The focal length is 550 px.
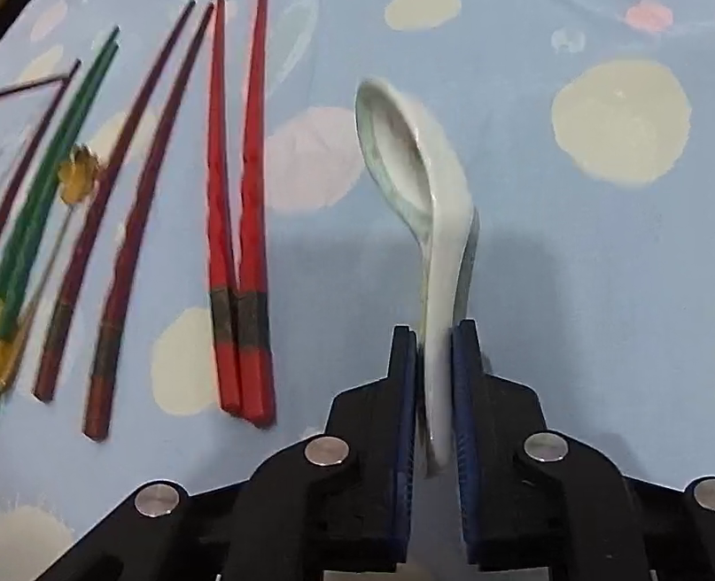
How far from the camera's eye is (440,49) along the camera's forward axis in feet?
0.634

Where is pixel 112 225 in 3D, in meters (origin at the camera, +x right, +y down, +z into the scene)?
(-0.103, -0.024, 0.213)

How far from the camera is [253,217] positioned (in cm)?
18.2

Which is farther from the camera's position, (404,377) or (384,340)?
(384,340)

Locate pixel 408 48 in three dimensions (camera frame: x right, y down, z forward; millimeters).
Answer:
(18, -95, 200)

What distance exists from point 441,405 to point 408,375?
0.016m

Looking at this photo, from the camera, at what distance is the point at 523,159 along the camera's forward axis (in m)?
0.157

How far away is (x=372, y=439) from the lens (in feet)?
0.292

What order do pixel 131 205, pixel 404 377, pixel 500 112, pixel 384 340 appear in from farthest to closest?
pixel 131 205 → pixel 500 112 → pixel 384 340 → pixel 404 377

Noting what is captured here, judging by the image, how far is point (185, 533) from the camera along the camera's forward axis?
7.1 centimetres

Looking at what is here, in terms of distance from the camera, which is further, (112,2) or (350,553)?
(112,2)

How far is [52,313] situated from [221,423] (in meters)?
0.098

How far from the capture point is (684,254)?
0.415ft

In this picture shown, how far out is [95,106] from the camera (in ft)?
0.886

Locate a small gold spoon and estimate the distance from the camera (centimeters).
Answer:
[75, 174], 22.8 centimeters

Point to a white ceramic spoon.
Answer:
(408, 162)

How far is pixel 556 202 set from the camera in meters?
0.147

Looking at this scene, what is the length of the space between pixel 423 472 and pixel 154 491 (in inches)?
2.73

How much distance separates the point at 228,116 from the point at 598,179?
15.0cm
